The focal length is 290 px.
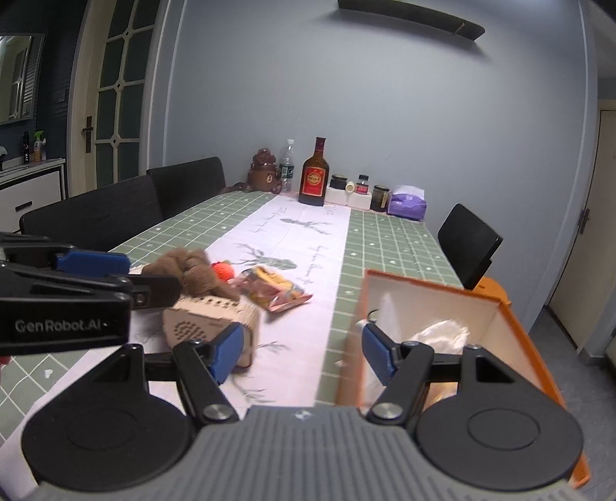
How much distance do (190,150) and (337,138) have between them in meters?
0.69

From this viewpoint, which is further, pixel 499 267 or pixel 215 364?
pixel 499 267

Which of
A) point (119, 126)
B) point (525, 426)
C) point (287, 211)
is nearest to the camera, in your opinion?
point (525, 426)

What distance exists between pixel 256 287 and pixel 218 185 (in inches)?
29.04

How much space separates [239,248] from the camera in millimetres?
639

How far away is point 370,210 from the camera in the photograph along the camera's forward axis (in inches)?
43.79

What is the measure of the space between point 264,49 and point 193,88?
37.6 cm

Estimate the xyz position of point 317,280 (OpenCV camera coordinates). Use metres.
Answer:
(0.025, 0.038, 0.555)

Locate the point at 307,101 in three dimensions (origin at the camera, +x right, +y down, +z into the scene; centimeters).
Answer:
(1.3, -65.1, 105.6)

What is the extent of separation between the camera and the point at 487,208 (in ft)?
3.54

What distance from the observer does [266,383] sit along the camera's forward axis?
0.32 meters

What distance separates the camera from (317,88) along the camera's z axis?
1025mm

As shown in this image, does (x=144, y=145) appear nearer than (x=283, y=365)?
No

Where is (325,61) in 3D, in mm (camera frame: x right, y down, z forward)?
(88, -811, 970)

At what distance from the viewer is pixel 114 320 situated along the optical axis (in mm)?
86

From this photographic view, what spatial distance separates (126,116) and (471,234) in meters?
1.82

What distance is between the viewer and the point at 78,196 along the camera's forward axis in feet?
1.57

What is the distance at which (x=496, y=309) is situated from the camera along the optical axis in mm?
345

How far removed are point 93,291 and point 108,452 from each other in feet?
0.24

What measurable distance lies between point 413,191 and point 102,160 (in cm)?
183.3

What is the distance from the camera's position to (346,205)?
1116 mm

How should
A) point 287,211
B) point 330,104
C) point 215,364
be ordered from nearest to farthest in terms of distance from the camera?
1. point 215,364
2. point 287,211
3. point 330,104

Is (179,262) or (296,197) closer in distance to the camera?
(179,262)
